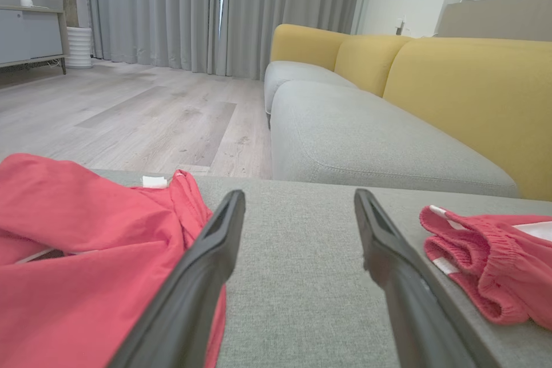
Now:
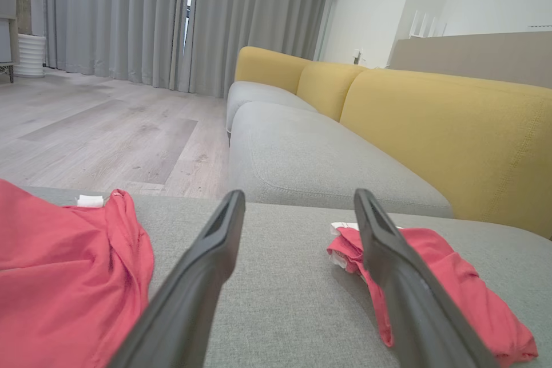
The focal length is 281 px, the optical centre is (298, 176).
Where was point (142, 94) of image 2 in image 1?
[182, 79]
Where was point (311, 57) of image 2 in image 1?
[348, 31]
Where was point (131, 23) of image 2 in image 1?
[168, 9]
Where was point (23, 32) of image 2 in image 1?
[70, 25]
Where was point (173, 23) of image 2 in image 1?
[208, 7]
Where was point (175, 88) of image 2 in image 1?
[212, 72]
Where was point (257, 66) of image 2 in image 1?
[293, 44]
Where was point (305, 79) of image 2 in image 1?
[343, 54]
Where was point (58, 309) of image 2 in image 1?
[140, 292]
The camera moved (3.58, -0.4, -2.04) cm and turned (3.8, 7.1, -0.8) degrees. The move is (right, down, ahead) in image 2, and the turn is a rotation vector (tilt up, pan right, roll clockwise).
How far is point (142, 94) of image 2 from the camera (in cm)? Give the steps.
Same point in image 1: (182, 79)
Lens distortion: small
With the camera's turn undone = (182, 79) rotated by (-3.8, -7.1, 0.8) degrees = (143, 92)
Disparity in y = 92 - 94 = -2 px, too small to triangulate
Depth by eye ~ 273.1 cm
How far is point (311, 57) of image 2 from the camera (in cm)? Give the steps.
Same point in image 1: (348, 31)
Lens distortion: small
With the camera's turn undone = (348, 31) rotated by (-3.8, -7.1, 0.8) degrees = (313, 56)
Disparity in x = 313 - 311 = 2 px, too small to triangulate
Depth by eye ~ 356.5 cm
